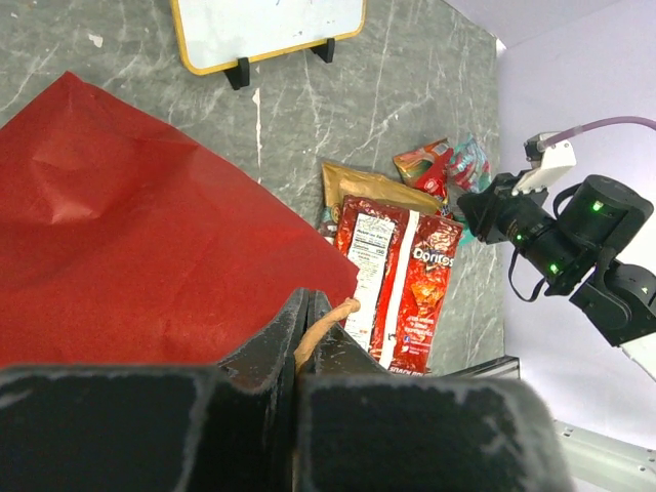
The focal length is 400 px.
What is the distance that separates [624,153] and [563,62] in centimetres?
23.5

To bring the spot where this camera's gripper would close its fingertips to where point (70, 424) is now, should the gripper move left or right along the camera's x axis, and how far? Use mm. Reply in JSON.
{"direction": "left", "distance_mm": 22}

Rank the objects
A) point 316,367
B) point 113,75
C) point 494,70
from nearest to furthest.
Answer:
point 316,367, point 113,75, point 494,70

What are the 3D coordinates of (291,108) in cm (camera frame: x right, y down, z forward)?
(-4.7, -18.7, 53.3)

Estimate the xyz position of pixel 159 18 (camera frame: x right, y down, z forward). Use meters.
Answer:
(-0.181, -0.248, 0.427)

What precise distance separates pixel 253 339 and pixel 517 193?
48.2 cm

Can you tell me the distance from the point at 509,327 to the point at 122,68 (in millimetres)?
887

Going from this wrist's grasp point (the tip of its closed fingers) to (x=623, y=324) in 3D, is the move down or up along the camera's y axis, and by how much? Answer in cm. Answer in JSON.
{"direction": "down", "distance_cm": 5.9}

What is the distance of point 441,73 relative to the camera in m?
0.748

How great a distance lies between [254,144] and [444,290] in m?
0.321

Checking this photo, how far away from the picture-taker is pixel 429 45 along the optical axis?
72.9cm

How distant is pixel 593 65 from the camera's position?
2.554 ft

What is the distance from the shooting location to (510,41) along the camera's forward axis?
2.935 ft

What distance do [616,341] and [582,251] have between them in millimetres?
101

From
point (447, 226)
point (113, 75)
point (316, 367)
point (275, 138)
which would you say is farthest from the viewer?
point (447, 226)

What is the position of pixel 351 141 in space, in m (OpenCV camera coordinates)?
(0.036, -0.160, 0.599)

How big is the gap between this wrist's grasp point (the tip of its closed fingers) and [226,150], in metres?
0.370

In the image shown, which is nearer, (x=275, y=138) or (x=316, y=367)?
(x=316, y=367)

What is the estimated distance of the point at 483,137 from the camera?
0.838 m

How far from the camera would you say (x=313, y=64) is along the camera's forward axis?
0.557 metres

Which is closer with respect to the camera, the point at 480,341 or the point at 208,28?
the point at 208,28

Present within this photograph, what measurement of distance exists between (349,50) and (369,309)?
1.262 ft

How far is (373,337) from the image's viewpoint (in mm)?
528

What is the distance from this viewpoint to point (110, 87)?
39.5 centimetres

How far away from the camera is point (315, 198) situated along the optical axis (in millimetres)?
554

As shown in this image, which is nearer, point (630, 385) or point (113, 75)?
point (113, 75)

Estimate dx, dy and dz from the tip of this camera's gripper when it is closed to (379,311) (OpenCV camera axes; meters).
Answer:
(0.069, 0.064, 0.387)
